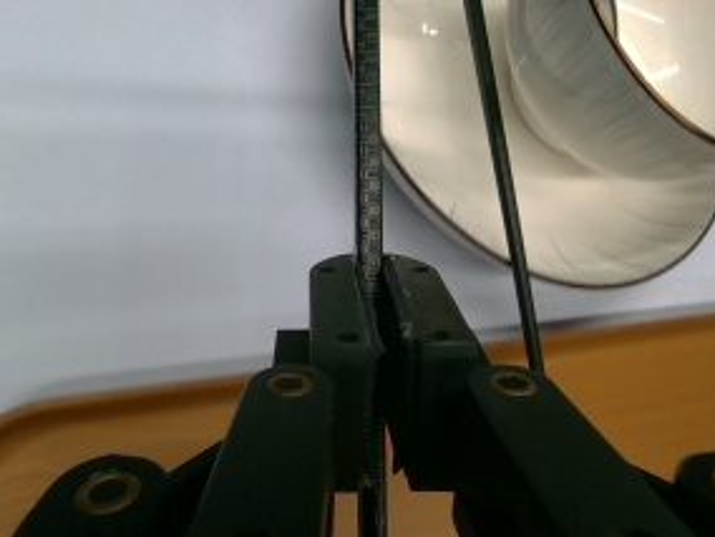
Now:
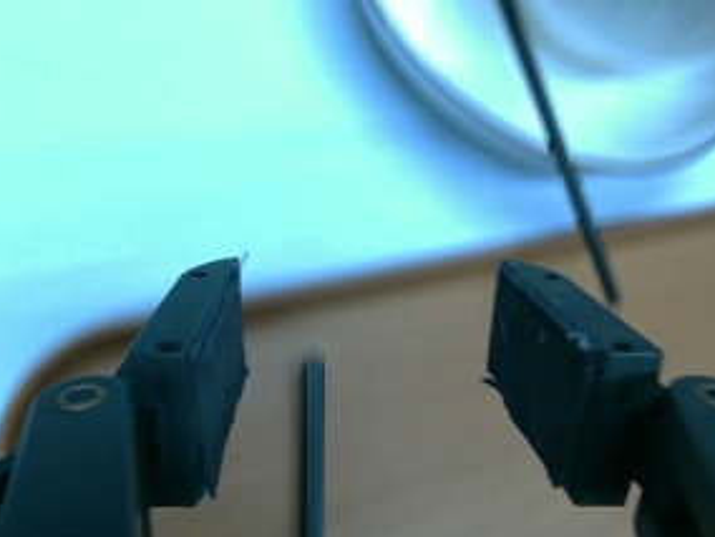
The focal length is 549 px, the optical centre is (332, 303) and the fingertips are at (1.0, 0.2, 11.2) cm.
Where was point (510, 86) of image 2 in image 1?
[482, 174]
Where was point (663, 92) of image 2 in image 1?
[637, 199]
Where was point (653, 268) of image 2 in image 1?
[591, 372]
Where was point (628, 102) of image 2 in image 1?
[600, 202]
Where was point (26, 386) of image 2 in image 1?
out of view
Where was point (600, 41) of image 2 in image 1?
[571, 141]
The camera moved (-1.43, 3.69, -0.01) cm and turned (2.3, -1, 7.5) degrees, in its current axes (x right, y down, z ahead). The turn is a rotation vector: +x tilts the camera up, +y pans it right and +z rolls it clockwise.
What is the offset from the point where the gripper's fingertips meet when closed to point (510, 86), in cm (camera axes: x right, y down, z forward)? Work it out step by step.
In image 1: (482, 174)
Lens distortion: small
With the camera's turn undone = (482, 174) rotated by (-2.3, 1, -7.5) degrees = (474, 178)
Parallax in y = 178 - 86 = 92 px
Pixels from centre = 178 - 303 = -125 px
Depth = (focal length * move down - pixels from centre * move ahead) / parallax = (549 * 3.69 - (-125) * (-0.01)) / 92 = (2025.81 - 1.25) / 92 = 2024.56 / 92 = 22.0 cm
Right of the camera = (x - centre x) * depth / focal length = (510 - 332) * 22.0 / 549 = 7.1 cm
Down from the camera = (y - centre y) * depth / focal length = (86 - 303) * 22.0 / 549 = -8.7 cm
Offset = (right, down, depth) - fingertips = (7.1, -8.7, 22.0) - (1.0, 0.2, 11.2) = (6.1, -8.9, 10.8) cm
Would the fingertips close on that exact spot? no
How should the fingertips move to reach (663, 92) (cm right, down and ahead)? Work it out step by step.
In image 1: (637, 199)
Lens distortion: small
With the camera's turn undone = (637, 199) rotated by (-2.3, 1, -7.5) degrees = (632, 181)
Parallax in y = 181 - 92 = 89 px
Pixels from centre = 181 - 303 = -122 px
Depth = (focal length * move down - pixels from centre * move ahead) / parallax = (549 * 3.69 - (-122) * (-0.01)) / 89 = (2025.81 - 1.22) / 89 = 2024.59 / 89 = 22.7 cm
Right of the camera ≈ 13.8 cm
Down from the camera ≈ -8.9 cm
Offset = (right, down, depth) - fingertips = (13.8, -8.9, 22.7) - (1.0, 0.2, 11.2) = (12.8, -9.1, 11.5) cm
Would the fingertips close on that exact spot? no
